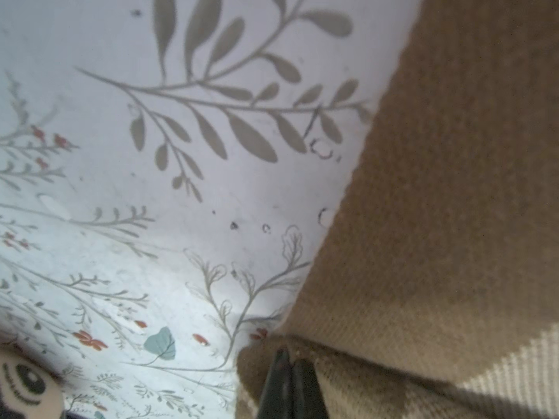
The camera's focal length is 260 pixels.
- depth reading for pixel x=103, y=401: 21.9cm
- pixel x=247, y=276 z distance from camera: 8.7cm
- depth reading for pixel x=250, y=344: 10.9cm
- pixel x=56, y=397 depth beyond pixel x=208, y=84: 13.0cm
- farther of pixel x=257, y=206 and pixel x=178, y=271: pixel x=178, y=271
